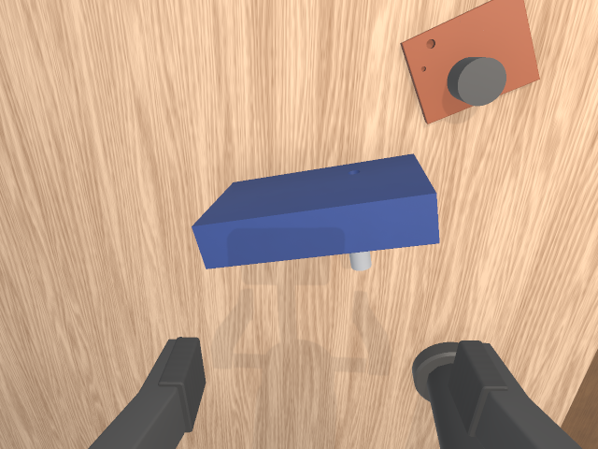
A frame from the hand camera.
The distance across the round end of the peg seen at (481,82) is 4cm.
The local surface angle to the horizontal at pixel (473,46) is 0°.
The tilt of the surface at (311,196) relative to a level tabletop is 90°.
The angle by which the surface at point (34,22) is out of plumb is 90°.
